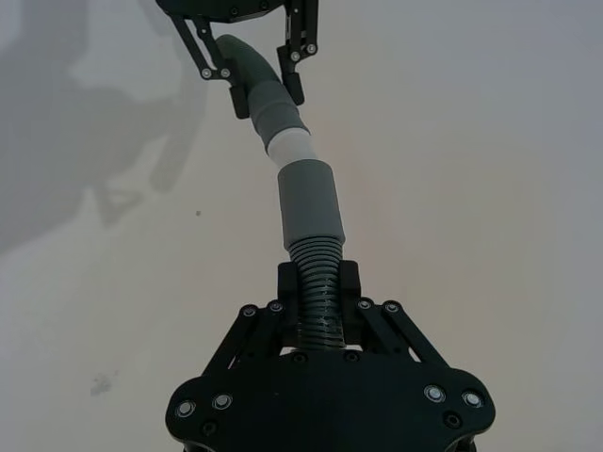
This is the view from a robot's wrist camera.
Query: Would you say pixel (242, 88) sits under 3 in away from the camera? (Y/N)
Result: N.
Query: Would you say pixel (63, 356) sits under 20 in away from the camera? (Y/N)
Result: Y.
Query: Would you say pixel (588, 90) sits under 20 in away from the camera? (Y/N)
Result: Y.
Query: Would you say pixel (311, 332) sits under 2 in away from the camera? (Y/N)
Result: N.
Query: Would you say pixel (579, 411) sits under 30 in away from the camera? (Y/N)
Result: Y.
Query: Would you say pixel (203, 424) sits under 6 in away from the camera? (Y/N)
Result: Y.
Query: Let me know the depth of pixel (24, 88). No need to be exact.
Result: 10 in.
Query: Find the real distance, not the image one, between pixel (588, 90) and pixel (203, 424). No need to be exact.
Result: 17 in.
